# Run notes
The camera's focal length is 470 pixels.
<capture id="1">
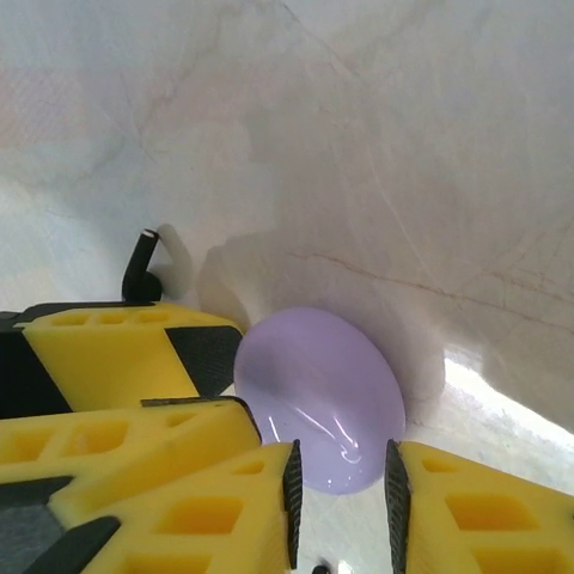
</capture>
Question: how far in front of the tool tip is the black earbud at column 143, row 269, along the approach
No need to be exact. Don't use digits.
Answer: Eight centimetres.

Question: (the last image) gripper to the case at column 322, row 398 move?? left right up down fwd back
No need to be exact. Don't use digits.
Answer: Left zero centimetres, then up zero centimetres, then forward two centimetres.

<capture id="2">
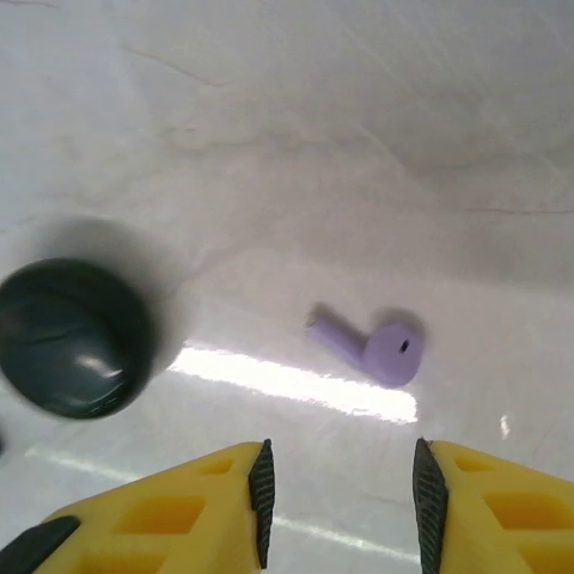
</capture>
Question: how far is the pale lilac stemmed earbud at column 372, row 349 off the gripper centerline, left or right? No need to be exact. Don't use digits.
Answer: Right one centimetre.

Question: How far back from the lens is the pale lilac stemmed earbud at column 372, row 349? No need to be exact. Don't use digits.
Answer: Thirteen centimetres.

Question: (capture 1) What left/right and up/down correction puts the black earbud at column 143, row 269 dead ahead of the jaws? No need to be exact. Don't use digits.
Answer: Left seven centimetres, then up one centimetre.

